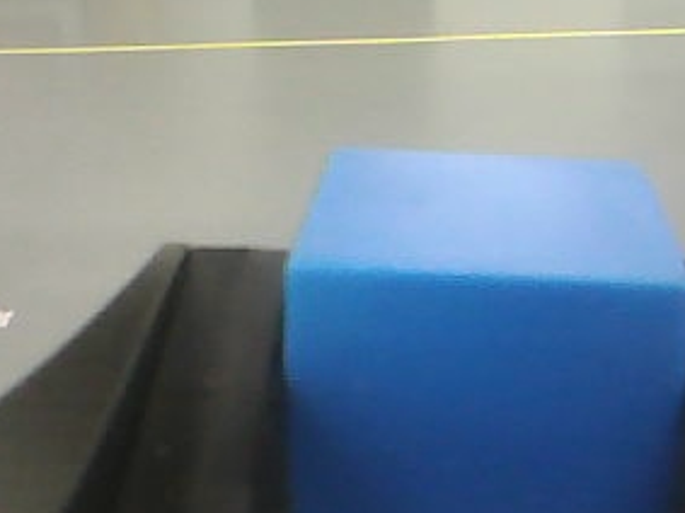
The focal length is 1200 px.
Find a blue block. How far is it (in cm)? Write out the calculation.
Position in the image: (492, 306)
Edges: (289, 382), (683, 399)
Size in pixels = sqrt((683 - 289)^2 + (399 - 382)^2) = 394 px
Actual size: about 3.1 cm
Distance = focal length * actual size / size in pixels = 1200 * 3.1 / 394 = 9.4 cm
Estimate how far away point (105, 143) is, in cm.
312.0
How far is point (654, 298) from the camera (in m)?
0.092
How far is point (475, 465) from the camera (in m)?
0.095
